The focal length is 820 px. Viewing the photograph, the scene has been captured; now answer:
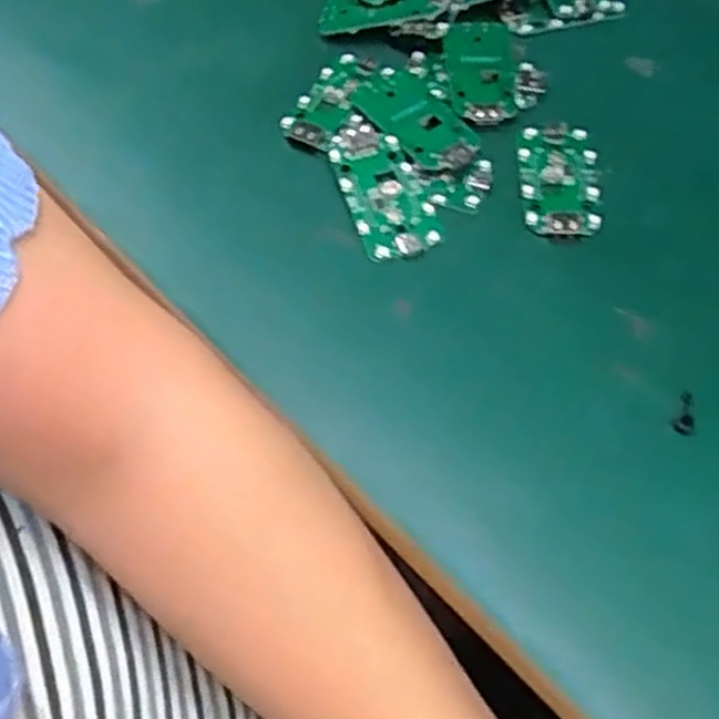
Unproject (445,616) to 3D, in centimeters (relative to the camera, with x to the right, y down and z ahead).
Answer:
(2.8, 8.3, 26.4)

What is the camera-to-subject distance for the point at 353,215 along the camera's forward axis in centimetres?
32.6

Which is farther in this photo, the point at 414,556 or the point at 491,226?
the point at 491,226

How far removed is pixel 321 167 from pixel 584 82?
0.14m

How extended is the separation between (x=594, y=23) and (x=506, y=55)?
2.10 inches

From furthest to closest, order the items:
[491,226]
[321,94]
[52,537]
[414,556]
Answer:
[321,94] → [491,226] → [52,537] → [414,556]

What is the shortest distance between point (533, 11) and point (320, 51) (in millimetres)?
105

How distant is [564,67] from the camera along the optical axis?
15.13 inches

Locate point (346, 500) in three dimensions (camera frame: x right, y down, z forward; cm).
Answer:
(-0.4, 4.6, 26.8)

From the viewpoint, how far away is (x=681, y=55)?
0.38 metres

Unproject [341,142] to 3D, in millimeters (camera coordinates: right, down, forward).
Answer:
(-7, -91, 346)

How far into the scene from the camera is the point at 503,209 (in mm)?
332

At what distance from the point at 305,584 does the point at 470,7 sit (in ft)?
0.91

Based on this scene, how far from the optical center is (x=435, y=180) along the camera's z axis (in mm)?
335

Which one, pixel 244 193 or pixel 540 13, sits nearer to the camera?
pixel 244 193

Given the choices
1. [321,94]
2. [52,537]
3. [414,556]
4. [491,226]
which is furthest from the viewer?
[321,94]

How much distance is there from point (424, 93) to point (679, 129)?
147 mm

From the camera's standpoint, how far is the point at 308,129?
1.158 ft

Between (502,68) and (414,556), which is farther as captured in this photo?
(502,68)

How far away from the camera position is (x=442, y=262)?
32.1 centimetres

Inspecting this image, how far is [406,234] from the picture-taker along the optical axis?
12.63 inches

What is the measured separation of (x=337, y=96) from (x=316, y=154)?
1.40 inches

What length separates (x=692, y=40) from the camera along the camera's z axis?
391mm
